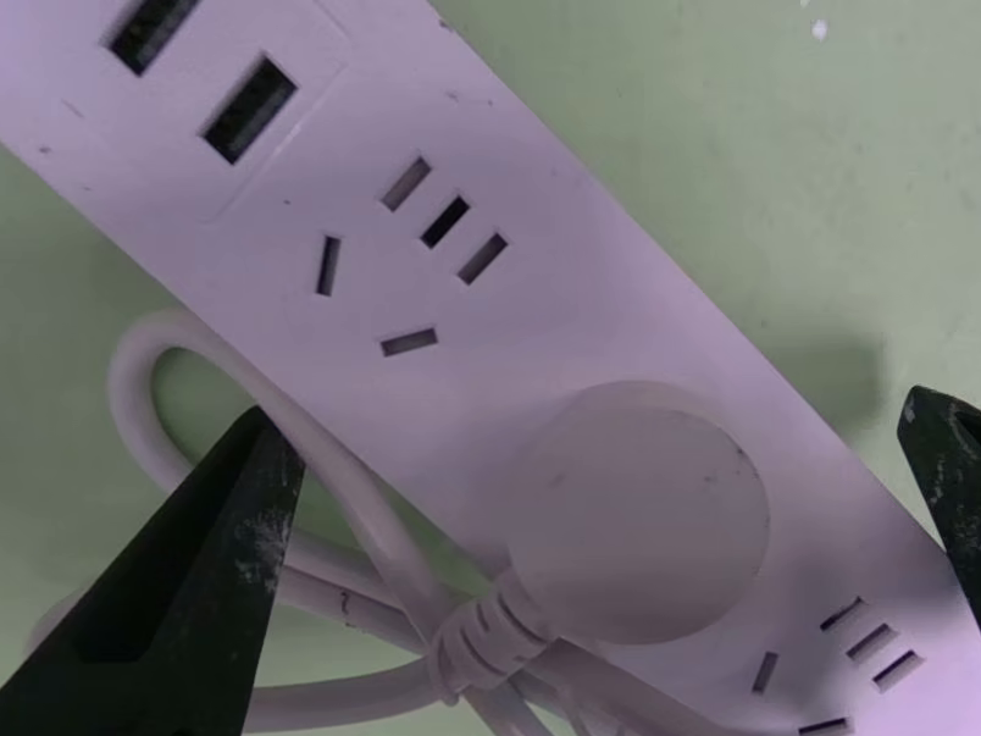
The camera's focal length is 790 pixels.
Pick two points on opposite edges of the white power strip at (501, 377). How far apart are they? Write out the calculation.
Real size: about 4.4 cm
Edge pixels: (401, 491), (636, 225)
Apparent size = sqrt((636 - 401)^2 + (491 - 225)^2) = 355 px
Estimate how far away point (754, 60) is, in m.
0.119
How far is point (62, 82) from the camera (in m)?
0.083
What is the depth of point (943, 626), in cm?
11.4
